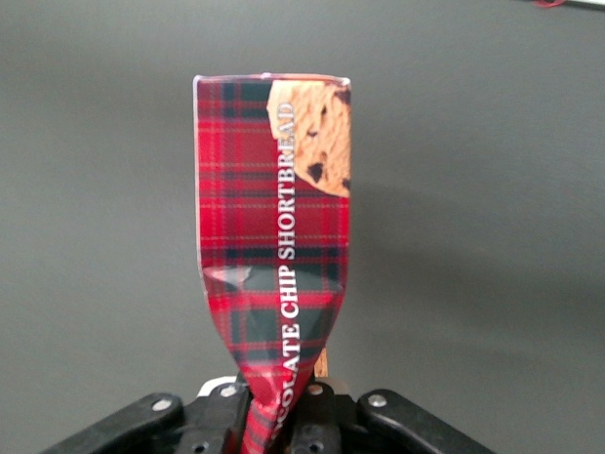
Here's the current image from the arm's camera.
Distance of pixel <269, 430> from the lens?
around 0.094 metres
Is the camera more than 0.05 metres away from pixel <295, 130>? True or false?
true
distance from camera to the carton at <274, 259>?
around 0.096 metres
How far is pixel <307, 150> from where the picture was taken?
around 0.096 metres
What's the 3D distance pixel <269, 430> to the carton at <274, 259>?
around 0.043 metres
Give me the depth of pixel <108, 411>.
around 0.261 metres
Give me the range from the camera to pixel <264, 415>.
around 0.094 metres
